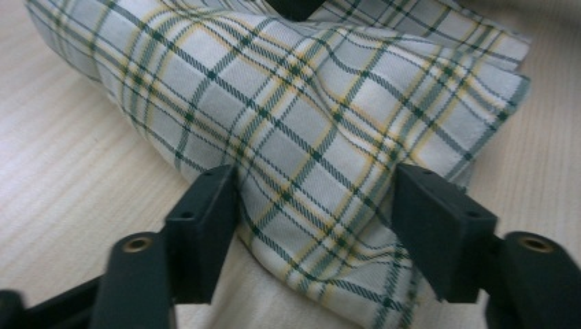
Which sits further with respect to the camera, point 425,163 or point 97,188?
point 97,188

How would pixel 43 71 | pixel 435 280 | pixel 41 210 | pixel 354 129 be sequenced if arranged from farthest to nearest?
pixel 43 71 → pixel 41 210 → pixel 354 129 → pixel 435 280

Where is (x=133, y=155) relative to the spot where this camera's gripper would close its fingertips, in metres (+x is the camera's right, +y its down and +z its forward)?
(-0.077, -0.011, 0.015)

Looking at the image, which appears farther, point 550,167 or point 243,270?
point 550,167

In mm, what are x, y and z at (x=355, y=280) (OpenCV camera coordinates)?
(19, 34, 88)

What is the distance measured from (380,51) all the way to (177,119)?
7.2cm

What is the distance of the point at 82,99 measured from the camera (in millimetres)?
146

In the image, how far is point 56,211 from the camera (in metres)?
0.11

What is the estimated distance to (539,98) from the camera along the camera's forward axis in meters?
0.15

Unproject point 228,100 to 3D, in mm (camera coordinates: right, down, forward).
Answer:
(-19, -20, 92)

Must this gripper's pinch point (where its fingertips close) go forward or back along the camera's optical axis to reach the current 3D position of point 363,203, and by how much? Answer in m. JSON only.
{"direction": "back", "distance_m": 0.027}

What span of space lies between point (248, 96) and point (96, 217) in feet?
0.25

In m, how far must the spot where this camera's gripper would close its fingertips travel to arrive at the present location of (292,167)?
0.03

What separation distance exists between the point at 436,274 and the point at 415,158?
0.03 metres

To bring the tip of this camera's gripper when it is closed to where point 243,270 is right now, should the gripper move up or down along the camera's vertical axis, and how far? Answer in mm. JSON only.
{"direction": "down", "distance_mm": 29}

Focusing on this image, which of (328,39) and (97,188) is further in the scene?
(97,188)

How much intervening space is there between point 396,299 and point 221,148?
0.07m

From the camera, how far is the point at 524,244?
0.06 meters

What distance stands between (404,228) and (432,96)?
4.2cm

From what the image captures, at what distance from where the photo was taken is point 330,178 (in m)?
0.09

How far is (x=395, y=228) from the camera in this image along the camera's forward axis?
85 mm

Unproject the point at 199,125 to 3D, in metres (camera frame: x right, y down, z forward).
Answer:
(-0.030, -0.013, 0.097)

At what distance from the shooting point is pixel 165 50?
98mm

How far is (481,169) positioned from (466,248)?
3.11 inches

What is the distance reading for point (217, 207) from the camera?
0.07 meters

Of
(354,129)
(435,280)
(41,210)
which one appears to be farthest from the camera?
(41,210)

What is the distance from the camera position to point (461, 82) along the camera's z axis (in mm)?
91
